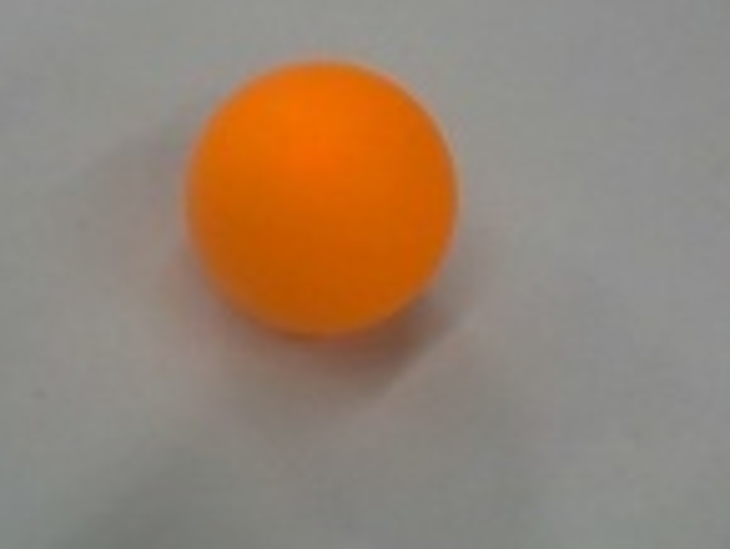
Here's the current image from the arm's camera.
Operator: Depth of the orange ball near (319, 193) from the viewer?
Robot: 15 cm.
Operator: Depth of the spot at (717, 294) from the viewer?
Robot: 20 cm.
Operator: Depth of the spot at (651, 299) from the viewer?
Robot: 19 cm.
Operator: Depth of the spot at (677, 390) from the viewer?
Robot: 18 cm.
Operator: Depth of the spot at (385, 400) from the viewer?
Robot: 17 cm.
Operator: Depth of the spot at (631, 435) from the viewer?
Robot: 18 cm.
